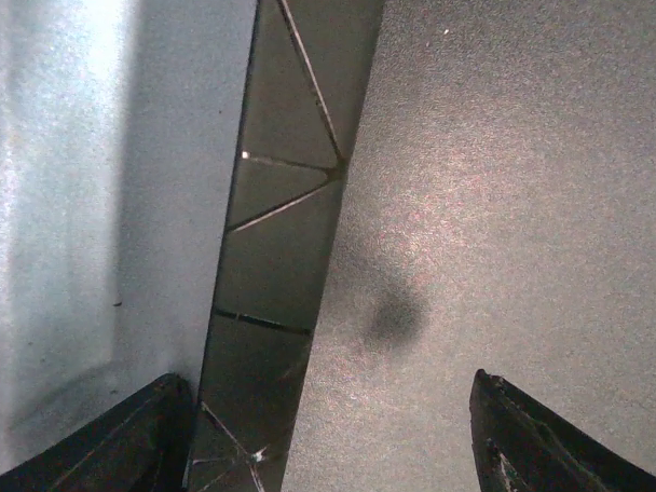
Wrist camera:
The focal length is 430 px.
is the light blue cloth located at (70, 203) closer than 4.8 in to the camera yes
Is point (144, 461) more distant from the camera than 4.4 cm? yes
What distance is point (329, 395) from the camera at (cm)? I'd estimate 11.1 cm.
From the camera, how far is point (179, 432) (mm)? Depth: 87 mm.
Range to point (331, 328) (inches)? I'd estimate 4.1 in.
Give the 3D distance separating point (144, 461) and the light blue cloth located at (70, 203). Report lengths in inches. Looks like 2.0 in.
